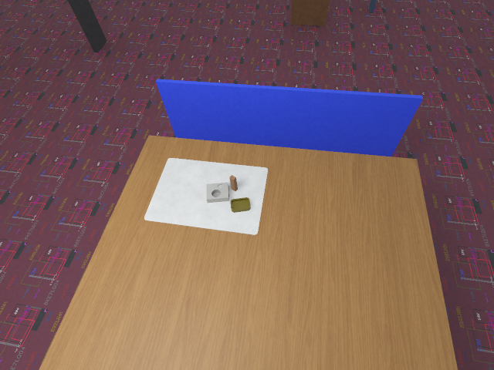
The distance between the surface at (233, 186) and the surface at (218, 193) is 68 mm.
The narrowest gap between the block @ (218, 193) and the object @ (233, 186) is 11 mm.
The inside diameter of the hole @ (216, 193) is 35 mm.
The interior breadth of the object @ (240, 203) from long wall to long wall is 42 mm.
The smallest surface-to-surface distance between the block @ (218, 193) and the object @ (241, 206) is 10 mm.
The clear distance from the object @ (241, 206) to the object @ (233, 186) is 42 mm.
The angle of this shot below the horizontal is 56°.
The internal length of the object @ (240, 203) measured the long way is 65 mm.
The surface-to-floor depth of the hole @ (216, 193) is 23 mm.
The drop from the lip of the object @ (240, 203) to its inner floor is 11 mm.
